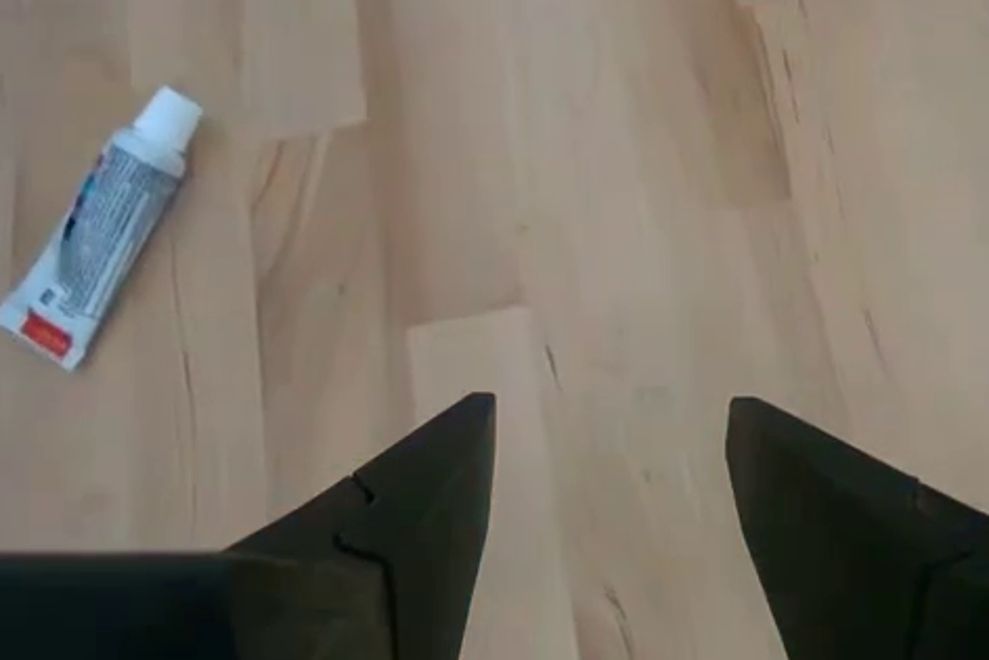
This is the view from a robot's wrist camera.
(1) What's the real length of the tube located at x=97, y=227, longest dimension (centimetres)? No need to be exact. Digits only.
Solution: 10
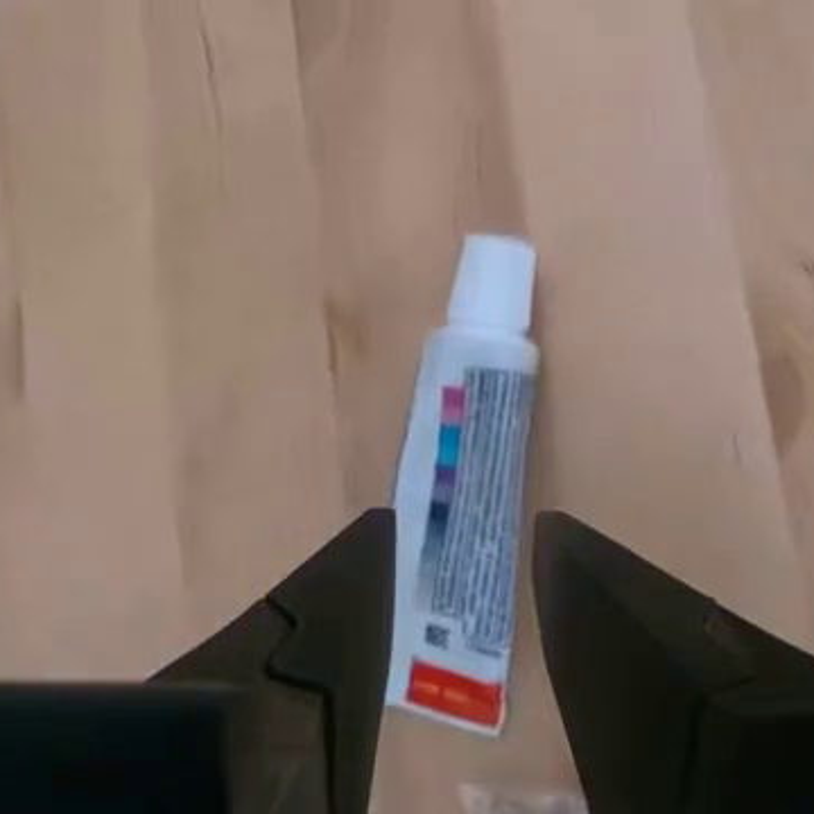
(2) What's the real length of the small white tube located at x=464, y=485, longest dimension (centimetres)? No need to be exact. Digits only.
Solution: 10
